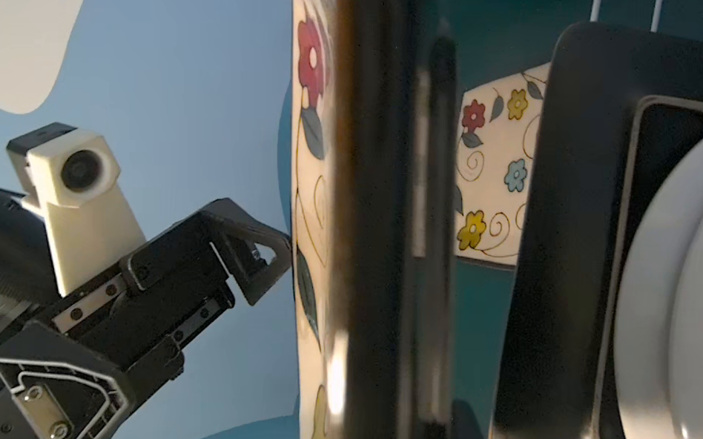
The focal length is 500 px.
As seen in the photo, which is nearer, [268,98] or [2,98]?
[2,98]

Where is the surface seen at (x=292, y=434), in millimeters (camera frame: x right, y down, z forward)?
(-91, 322, 887)

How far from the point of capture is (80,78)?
27.91 inches

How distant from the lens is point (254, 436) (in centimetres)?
86.4

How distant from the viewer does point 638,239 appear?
191mm

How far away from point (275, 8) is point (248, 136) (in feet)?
0.657

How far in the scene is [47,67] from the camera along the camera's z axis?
0.695 meters

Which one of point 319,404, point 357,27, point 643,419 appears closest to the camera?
point 357,27

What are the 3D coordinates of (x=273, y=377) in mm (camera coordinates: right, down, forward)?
(-122, 231, 865)

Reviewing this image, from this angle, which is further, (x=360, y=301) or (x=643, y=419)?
(x=643, y=419)

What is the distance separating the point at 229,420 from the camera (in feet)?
2.775

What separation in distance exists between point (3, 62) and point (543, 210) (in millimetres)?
741

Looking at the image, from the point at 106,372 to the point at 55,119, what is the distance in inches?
22.30

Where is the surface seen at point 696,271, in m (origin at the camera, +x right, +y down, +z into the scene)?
(0.123, 0.017, 0.170)

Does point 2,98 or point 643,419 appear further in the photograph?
point 2,98

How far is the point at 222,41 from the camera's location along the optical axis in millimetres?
768

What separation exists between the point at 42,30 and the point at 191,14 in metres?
0.193

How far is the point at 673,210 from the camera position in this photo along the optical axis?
0.184 m

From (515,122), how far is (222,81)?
0.466m

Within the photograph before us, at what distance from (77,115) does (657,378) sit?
749mm

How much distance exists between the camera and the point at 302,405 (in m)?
0.116

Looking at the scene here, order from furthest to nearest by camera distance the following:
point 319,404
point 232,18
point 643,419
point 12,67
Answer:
point 232,18, point 12,67, point 643,419, point 319,404

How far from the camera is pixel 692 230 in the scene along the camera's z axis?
0.177 m
